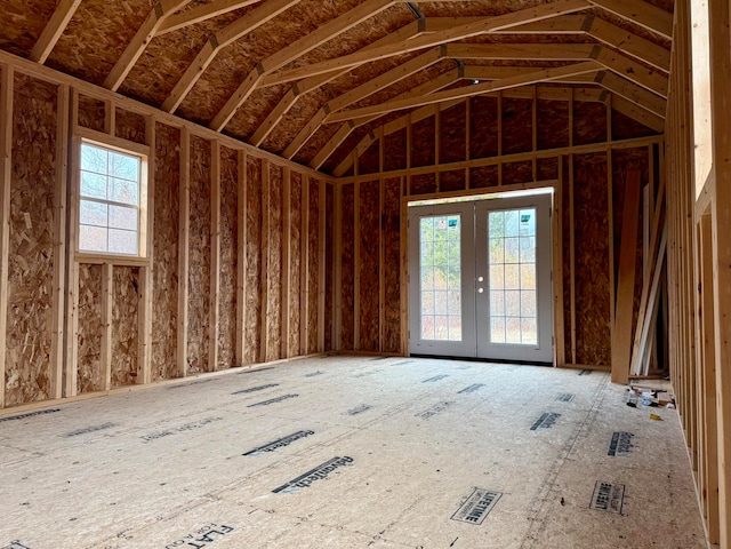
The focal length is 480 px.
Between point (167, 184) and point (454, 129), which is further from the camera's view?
point (454, 129)

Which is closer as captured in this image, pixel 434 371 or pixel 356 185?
pixel 434 371

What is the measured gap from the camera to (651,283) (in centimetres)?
575

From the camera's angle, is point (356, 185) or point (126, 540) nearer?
point (126, 540)

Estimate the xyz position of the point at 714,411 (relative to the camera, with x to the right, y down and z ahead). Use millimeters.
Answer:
(1480, 579, 2033)

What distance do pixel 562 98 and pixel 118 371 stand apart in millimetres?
6845

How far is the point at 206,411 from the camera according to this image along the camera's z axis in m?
4.21

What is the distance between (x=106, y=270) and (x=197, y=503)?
3.56 meters

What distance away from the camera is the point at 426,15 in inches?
213

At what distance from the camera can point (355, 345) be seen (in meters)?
8.43

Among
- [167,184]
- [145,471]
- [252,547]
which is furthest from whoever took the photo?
[167,184]

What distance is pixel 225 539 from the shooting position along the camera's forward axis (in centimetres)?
198

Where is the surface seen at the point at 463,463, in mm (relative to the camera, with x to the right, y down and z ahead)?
(583, 1129, 2863)

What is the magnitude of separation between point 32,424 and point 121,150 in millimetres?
2998

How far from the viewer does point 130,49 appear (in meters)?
4.91

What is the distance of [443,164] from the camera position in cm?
775

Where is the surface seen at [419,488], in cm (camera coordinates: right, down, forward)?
(28, 112, 250)

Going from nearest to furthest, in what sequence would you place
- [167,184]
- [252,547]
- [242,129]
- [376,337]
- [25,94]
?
[252,547] < [25,94] < [167,184] < [242,129] < [376,337]

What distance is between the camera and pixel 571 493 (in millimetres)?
2439

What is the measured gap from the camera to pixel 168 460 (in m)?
2.95

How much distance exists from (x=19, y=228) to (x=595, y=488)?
16.5 feet

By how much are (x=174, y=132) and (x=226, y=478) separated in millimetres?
4670

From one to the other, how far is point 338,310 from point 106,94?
193 inches
